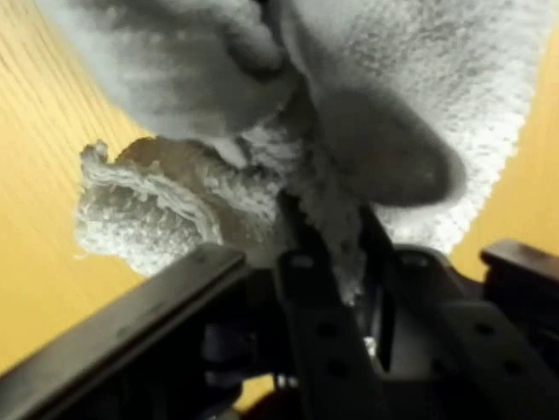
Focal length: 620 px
closer to camera (pixel (22, 92) vs pixel (366, 365)) = pixel (366, 365)
closer to camera (pixel (17, 0) vs pixel (2, 317)) = pixel (17, 0)
closer to camera (pixel (385, 412) vs pixel (40, 231)) = pixel (385, 412)
camera-to-pixel (16, 155) distance = 34.7 cm
Euclidean distance pixel (366, 365) to pixel (2, 317) = 44.3 cm
distance from pixel (16, 155) to pixel (22, 92) = 4.7 cm
